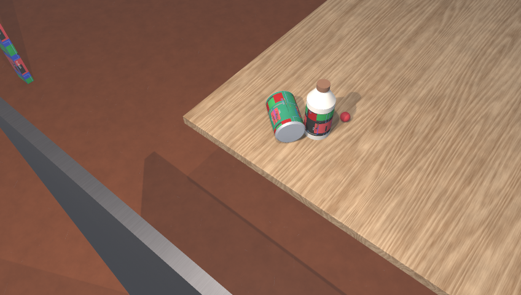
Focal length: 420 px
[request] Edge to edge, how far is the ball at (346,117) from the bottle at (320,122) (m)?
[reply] 0.033
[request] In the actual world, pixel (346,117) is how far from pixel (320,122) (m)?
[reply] 0.101
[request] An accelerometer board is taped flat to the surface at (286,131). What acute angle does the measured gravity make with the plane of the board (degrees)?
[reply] 0
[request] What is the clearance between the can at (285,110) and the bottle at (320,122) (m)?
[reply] 0.005
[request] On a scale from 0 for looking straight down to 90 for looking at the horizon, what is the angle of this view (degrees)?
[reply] 38
